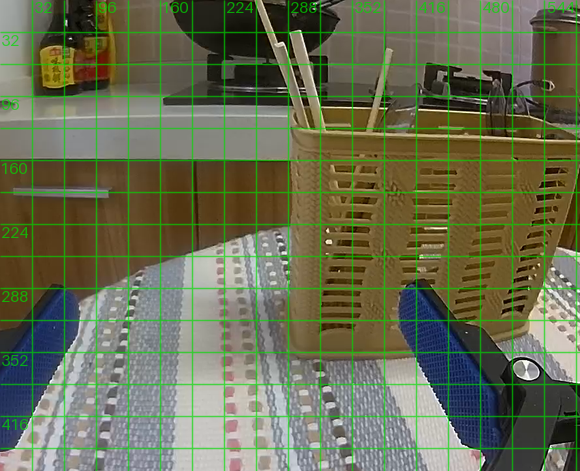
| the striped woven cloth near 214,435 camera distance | 19.5 cm. |
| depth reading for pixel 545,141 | 18.9 cm. |
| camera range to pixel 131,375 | 22.6 cm. |
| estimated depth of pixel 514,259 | 22.8 cm. |
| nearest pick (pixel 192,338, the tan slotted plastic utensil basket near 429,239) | The tan slotted plastic utensil basket near 429,239. |
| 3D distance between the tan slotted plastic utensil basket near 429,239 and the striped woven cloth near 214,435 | 15.6 cm. |
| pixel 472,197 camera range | 20.3 cm. |
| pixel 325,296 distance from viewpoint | 23.3 cm. |
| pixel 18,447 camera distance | 15.9 cm. |
